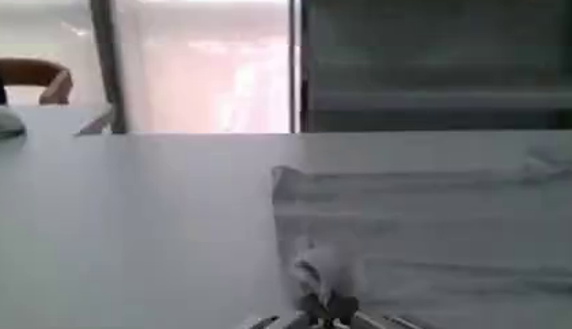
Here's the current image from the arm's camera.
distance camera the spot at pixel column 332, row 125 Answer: Around 1559mm
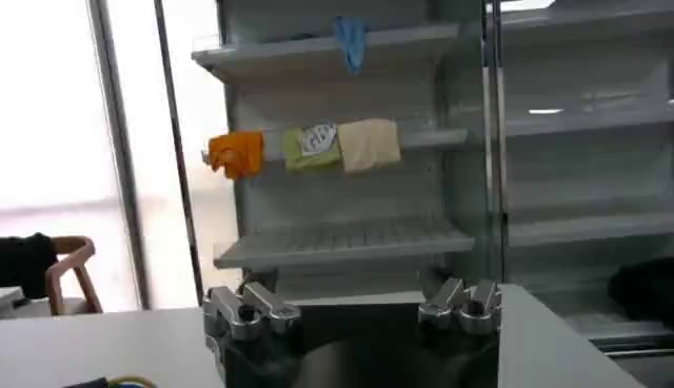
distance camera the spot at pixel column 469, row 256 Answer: Around 1323mm
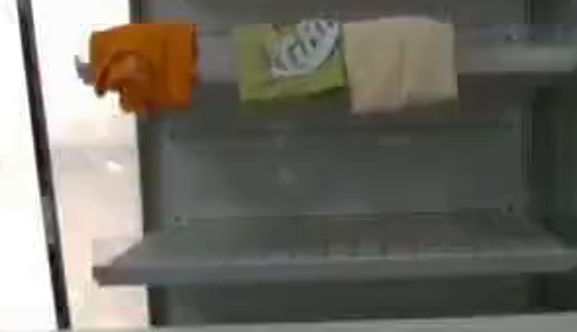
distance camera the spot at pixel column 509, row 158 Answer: Around 1489mm
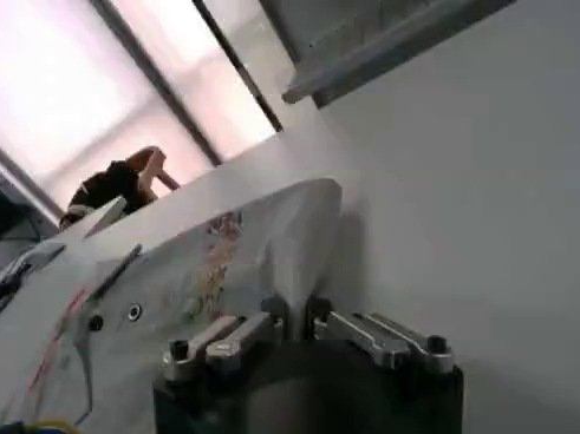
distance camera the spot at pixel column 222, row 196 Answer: Around 506mm
